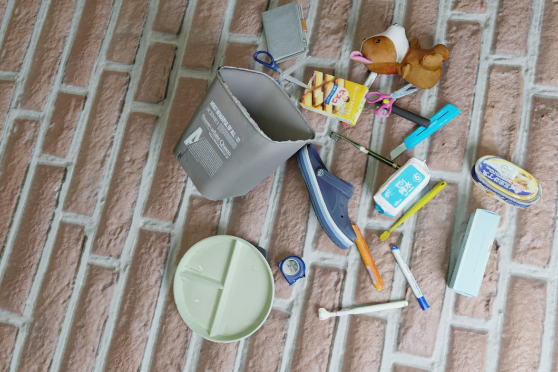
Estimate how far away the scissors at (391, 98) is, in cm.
108.3
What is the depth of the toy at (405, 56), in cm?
106.3
